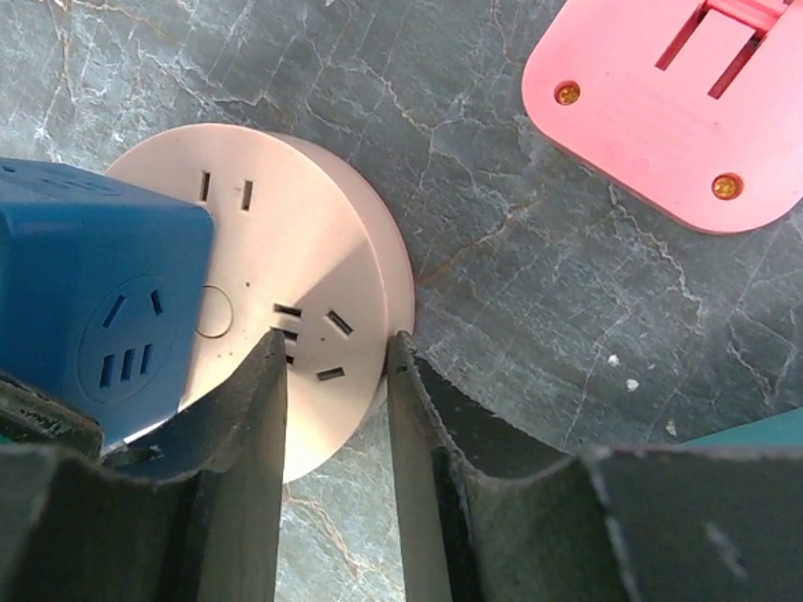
[request] left/right distance from the fingertips to the pink adapter
A. 8.1 cm right
B. 8.1 cm left
[reply] A. 8.1 cm right
[request] How far forward, along the gripper's axis, is the pink adapter from the tips of the jaws?
A. 3.2 cm
B. 1.5 cm
[reply] A. 3.2 cm
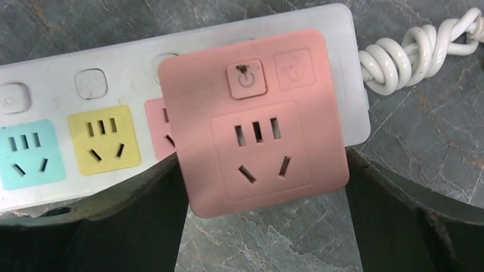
[request] left/right distance from the fingertips to the teal block
A. 13.1 cm right
B. 13.1 cm left
[reply] B. 13.1 cm left
[request] How far forward, along the gripper's axis, is the white power strip from the tips of the jaws? (Unit: centimeters)
[reply] 2.5 cm.
